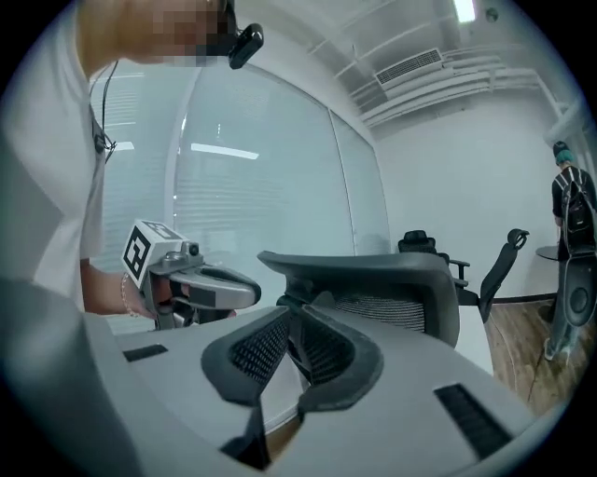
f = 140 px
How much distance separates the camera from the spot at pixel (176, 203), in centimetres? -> Roughly 38.5 cm
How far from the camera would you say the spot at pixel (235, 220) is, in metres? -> Roughly 0.518 m
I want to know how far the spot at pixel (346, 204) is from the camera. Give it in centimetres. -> Roughly 104.9 cm
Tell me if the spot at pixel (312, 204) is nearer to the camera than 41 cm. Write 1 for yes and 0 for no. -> 0
